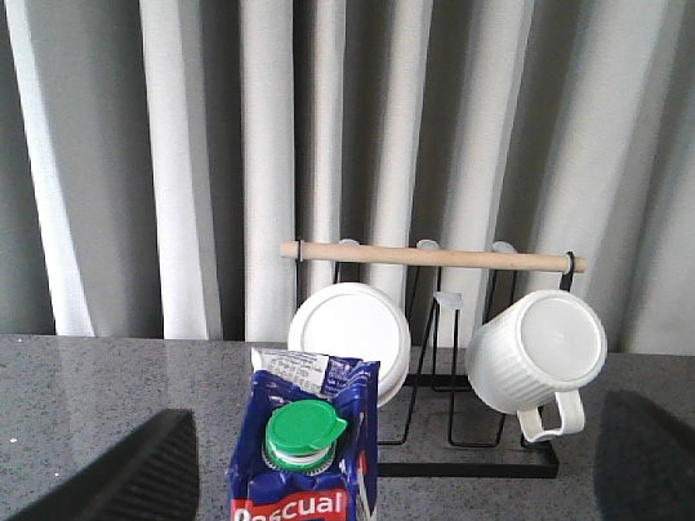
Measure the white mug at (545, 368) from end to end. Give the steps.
Physical size ≈ 9.8 cm
Opposite edges: (505, 309), (583, 422)
Size in pixels = √((583 − 505)² + (422 − 309)²) = 137 px
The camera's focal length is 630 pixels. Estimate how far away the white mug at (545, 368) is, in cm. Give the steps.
Depth = focal length × physical size / size in pixels = 630 × 9.8 / 137 = 45.1 cm
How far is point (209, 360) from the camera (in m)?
0.653
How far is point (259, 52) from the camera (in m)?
0.551
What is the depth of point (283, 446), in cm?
26.9
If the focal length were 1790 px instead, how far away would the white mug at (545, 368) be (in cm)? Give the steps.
Depth = focal length × physical size / size in pixels = 1790 × 9.8 / 137 = 128.0 cm
